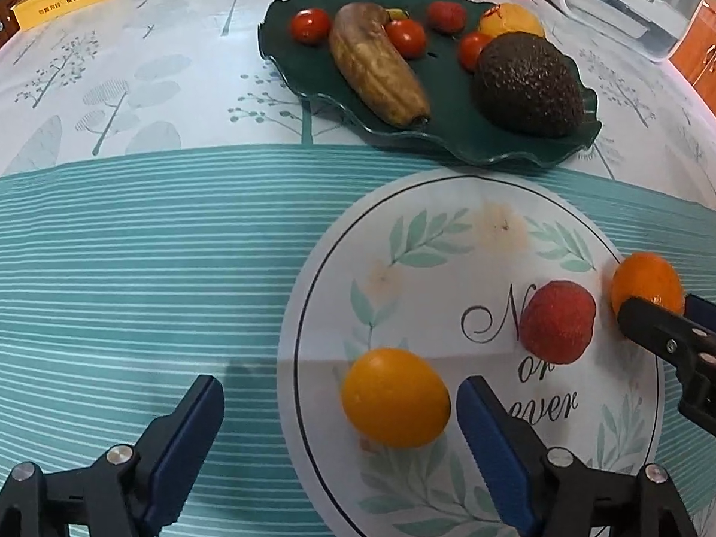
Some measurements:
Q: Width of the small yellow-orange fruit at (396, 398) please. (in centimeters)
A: Approximately 3.2 cm.
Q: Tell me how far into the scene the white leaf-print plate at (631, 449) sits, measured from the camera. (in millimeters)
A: Approximately 124 mm.
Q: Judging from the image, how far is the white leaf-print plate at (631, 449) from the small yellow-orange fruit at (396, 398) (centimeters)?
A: Approximately 13.7 cm.
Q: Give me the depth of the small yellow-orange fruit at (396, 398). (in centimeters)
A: Approximately 10.8 cm.
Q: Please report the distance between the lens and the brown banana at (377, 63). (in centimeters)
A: Approximately 16.3 cm.
